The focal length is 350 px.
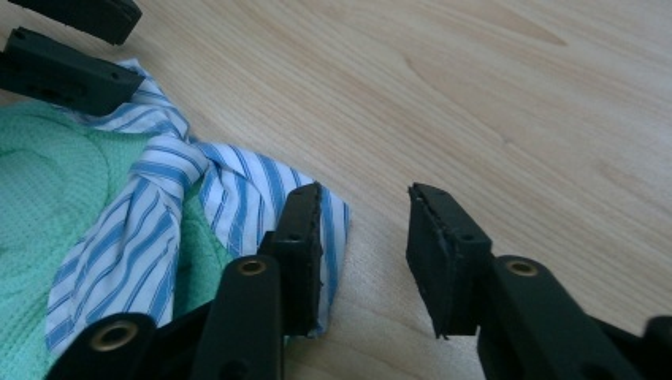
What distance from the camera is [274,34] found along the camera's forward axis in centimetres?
16.4

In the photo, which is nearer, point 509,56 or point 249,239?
point 249,239

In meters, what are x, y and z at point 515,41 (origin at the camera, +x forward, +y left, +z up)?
(0.158, -0.084, 0.069)

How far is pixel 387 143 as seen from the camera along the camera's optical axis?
0.140m

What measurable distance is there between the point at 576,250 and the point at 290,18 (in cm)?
15.8

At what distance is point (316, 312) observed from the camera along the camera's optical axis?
81 millimetres

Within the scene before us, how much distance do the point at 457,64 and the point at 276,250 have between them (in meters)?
0.127

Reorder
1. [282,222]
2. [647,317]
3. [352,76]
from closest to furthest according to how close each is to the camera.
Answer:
1. [282,222]
2. [647,317]
3. [352,76]

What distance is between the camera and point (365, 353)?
11.1cm

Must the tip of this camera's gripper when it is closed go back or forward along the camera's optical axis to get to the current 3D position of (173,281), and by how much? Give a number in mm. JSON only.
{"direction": "back", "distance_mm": 26}

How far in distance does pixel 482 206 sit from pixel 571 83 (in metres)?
0.074

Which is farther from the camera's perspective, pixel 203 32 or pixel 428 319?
pixel 203 32

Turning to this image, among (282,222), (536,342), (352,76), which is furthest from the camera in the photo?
(352,76)

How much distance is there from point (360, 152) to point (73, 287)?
4.35 inches

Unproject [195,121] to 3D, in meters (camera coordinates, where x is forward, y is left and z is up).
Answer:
(0.147, 0.059, 0.030)

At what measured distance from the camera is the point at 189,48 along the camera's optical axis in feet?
0.534

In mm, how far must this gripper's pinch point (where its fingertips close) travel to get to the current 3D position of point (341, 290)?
28

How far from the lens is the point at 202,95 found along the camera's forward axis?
5.99 inches

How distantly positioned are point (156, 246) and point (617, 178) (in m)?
0.165

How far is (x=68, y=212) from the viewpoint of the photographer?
13.0 centimetres

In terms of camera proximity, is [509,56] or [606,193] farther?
[509,56]

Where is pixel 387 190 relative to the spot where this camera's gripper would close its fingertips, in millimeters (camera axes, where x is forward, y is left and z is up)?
(20, -11, 8)

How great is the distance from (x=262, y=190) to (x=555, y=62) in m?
0.143

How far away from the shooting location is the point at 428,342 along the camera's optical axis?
0.112 metres

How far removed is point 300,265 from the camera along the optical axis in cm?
7.3

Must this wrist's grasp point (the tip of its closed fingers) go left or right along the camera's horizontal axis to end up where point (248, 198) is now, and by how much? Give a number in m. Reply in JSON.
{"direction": "left", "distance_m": 0.034}

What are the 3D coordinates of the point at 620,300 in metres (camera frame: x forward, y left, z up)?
(0.115, -0.096, -0.037)
